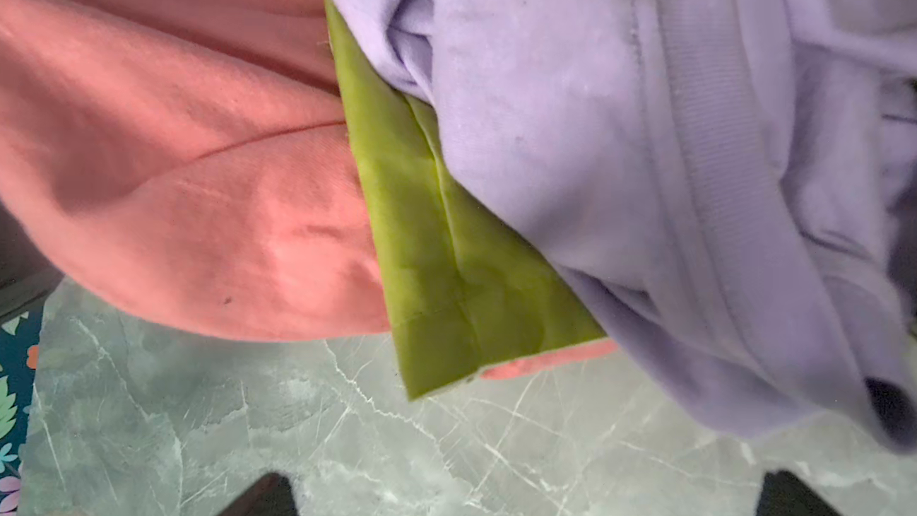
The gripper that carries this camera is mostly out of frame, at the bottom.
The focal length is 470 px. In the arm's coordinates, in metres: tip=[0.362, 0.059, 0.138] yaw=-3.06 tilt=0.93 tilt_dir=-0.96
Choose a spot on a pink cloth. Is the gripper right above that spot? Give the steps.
Pink cloth: pixel (167, 145)
Going straight down, the gripper lands at: (690, 437)
Offset right in the picture ≈ -0.091 m
Offset up in the picture ≈ 0.079 m
Picture right, in the arm's axes = (cos(yaw), sin(yaw)) = (cos(-3.06), sin(-3.06)) = (-0.997, -0.082)
Picture up, in the arm's axes = (-sin(yaw), cos(yaw)) = (0.082, -0.997)
Move = offset right × picture right + offset up × picture up = -0.091 × (-0.997, -0.082) + 0.079 × (0.082, -0.997) = (0.097, -0.071) m
New position = tip + move = (0.362, 0.059) + (0.097, -0.071) = (0.459, -0.012) m
Length of the move = √(0.097² + (-0.071)²) = 0.120 m
Lined up (within 0.02 m)? 0.120 ≥ 0.02, so no
